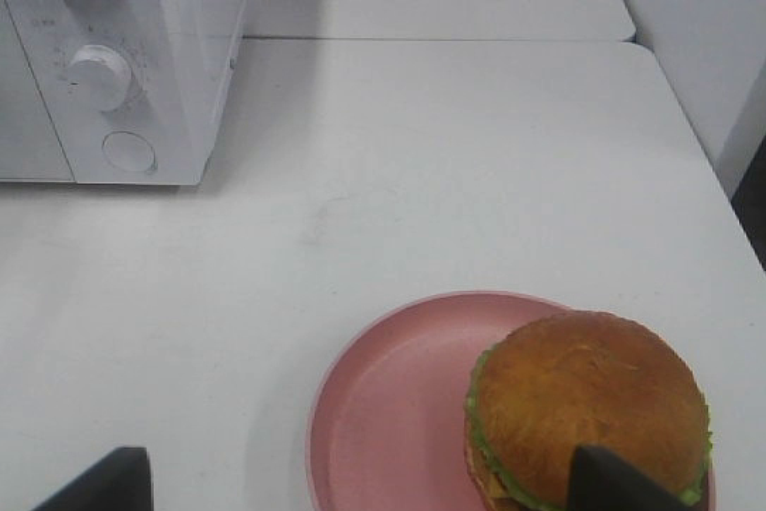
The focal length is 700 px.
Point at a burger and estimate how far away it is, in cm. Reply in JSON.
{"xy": [587, 403], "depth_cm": 30.3}
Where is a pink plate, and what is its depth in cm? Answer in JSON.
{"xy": [390, 482], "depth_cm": 37.7}
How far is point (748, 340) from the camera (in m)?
0.448
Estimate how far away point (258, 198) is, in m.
0.535
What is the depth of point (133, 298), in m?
0.470
